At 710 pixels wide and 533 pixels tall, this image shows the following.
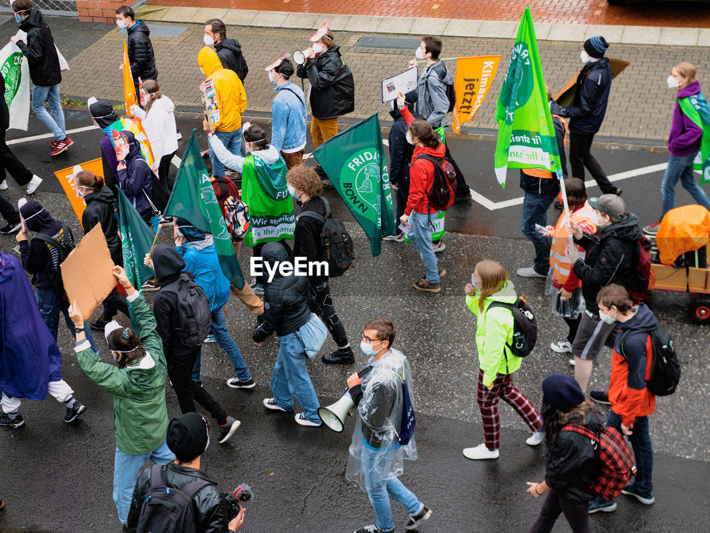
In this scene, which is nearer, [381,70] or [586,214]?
[586,214]

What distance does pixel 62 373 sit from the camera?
23.2ft

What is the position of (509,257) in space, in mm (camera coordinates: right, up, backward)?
(1759, 100, -8432)

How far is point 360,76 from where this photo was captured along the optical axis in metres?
13.0

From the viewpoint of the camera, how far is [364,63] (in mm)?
13525

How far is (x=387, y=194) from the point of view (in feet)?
24.4

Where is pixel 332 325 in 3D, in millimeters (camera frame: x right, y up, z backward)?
(-207, -547, -6808)

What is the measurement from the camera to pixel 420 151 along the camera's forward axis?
24.2 feet

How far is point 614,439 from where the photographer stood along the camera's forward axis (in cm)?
449

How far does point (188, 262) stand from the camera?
6.17 meters

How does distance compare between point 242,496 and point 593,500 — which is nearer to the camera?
point 242,496

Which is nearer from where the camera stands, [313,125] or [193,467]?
[193,467]

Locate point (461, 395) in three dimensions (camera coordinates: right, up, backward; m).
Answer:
(0.95, -1.15, -6.56)

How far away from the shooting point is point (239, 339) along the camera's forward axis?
24.4 ft

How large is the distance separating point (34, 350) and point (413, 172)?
381cm

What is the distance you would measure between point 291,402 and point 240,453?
0.63 metres

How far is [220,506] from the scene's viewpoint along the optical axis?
12.9 feet

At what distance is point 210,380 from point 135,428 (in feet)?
6.13

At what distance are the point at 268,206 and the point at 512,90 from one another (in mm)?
2588

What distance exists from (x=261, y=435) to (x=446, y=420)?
5.18 feet

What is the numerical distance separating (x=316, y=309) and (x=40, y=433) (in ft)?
8.54

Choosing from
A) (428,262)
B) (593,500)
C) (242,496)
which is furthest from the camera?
(428,262)

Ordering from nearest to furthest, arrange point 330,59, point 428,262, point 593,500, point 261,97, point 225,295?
point 593,500 → point 225,295 → point 428,262 → point 330,59 → point 261,97
